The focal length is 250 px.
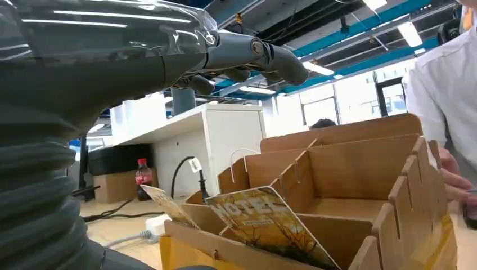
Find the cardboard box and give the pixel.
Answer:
(337,191)

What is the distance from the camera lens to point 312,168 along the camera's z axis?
0.782 feet
